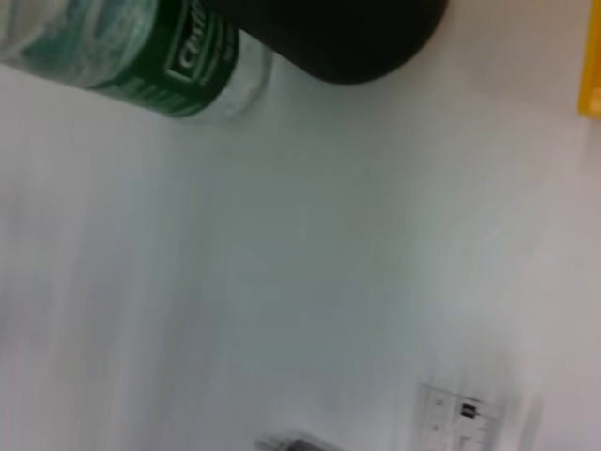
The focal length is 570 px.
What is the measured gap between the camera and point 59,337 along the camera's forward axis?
0.313m

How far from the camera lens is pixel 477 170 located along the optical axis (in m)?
0.224

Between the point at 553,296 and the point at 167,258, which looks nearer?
the point at 553,296

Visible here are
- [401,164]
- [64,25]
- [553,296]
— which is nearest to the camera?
[64,25]

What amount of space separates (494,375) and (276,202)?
0.117m

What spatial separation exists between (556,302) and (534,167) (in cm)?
5.0

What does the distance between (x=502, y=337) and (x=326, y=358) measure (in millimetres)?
74

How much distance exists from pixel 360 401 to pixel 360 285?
49 millimetres

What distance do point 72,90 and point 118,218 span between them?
0.078m

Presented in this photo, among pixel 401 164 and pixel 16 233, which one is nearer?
pixel 401 164

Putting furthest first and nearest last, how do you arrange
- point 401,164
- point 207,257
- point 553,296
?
point 207,257 > point 401,164 > point 553,296

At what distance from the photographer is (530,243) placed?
215 mm

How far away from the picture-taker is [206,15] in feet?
0.704

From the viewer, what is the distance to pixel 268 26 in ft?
0.614

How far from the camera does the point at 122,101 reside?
0.732 feet

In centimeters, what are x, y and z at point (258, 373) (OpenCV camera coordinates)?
(-2.2, 6.7, 26.1)

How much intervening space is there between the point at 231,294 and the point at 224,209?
4.0 cm

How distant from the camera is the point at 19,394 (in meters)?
0.324

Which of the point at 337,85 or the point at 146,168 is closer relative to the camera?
the point at 337,85

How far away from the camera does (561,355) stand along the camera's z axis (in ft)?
0.687

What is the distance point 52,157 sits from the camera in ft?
1.050

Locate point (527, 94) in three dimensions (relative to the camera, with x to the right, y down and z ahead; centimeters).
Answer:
(8.3, -5.0, 21.7)

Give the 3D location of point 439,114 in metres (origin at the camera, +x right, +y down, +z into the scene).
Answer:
(0.053, -0.046, 0.231)
